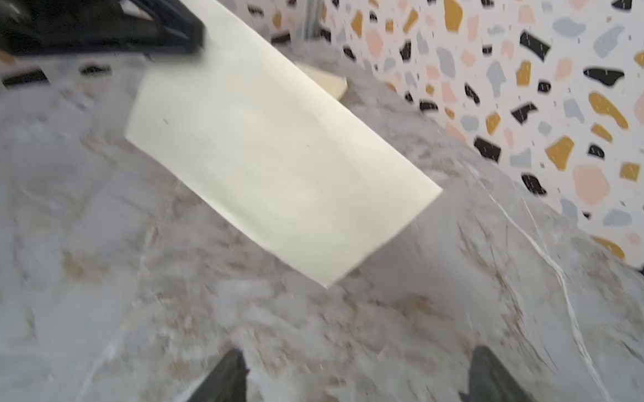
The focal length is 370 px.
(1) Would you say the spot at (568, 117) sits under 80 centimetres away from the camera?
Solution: Yes.
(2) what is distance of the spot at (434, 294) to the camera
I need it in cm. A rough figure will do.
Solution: 45 centimetres.
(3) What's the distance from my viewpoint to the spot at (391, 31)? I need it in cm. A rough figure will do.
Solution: 75 centimetres.
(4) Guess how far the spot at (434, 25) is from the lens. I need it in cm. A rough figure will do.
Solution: 67 centimetres.
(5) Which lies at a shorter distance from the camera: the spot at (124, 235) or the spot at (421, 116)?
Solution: The spot at (124, 235).
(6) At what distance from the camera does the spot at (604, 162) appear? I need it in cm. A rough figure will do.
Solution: 53 centimetres.
